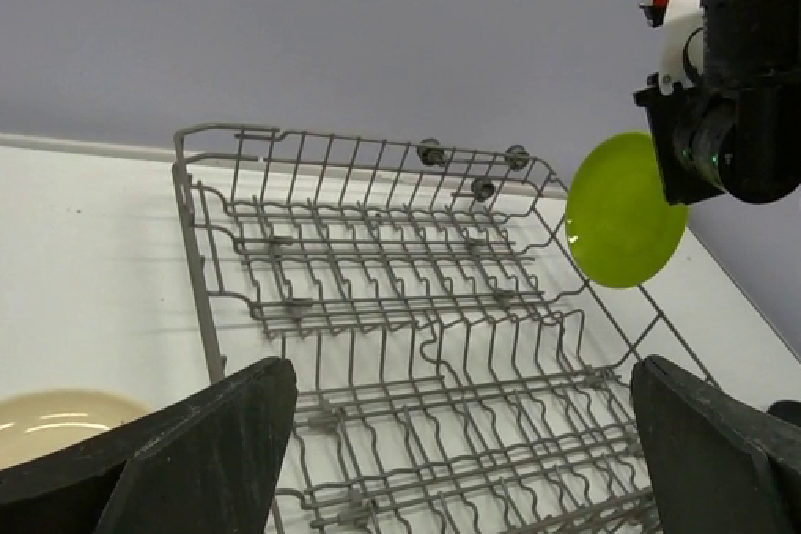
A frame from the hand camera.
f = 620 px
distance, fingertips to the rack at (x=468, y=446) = 39.5cm.
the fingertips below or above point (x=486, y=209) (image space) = Below.
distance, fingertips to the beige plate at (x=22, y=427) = 39.5cm.
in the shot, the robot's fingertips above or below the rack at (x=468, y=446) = Above.
